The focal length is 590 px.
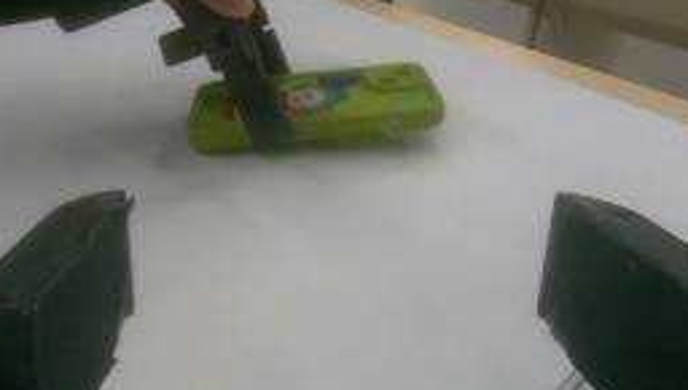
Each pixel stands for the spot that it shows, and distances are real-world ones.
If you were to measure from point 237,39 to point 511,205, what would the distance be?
0.552ft

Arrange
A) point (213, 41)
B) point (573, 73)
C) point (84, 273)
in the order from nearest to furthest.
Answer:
point (84, 273) < point (213, 41) < point (573, 73)

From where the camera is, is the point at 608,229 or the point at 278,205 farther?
the point at 278,205

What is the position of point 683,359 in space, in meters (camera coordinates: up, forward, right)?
(-0.019, 0.073, 0.040)

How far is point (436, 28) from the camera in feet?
2.02

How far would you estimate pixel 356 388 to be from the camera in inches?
8.44

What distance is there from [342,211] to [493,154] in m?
0.12

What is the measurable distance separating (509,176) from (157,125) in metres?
0.22

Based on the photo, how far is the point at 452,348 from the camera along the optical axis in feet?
0.77

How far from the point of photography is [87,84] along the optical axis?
41.3 centimetres

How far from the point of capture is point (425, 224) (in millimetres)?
301

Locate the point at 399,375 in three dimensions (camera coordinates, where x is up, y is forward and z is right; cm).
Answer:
(-6.7, 22.2, 2.0)

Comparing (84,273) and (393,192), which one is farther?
(393,192)

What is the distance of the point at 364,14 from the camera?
58.1cm

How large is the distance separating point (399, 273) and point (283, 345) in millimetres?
68

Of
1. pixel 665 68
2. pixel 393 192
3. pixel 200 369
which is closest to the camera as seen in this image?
pixel 200 369

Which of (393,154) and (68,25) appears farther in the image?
(393,154)

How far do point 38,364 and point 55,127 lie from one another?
338 millimetres

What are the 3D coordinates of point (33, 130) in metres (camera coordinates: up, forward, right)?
(0.041, 0.353, -0.198)

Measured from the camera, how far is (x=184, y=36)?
289 mm

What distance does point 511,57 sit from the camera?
1.823 feet

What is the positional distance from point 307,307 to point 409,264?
56 millimetres

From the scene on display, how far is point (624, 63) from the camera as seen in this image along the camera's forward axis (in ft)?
5.43
